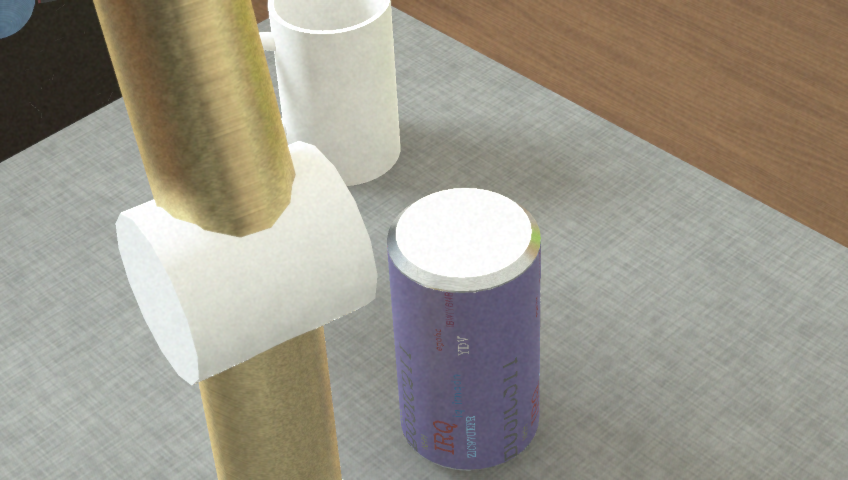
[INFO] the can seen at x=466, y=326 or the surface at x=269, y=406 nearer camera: surface at x=269, y=406
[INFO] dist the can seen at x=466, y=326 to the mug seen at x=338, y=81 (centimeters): 22.6
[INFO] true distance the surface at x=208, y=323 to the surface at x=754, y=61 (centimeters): 190.0
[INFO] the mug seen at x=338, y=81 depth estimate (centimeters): 82.8
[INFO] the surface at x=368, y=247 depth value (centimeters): 52.5
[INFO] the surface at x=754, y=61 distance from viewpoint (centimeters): 229.5
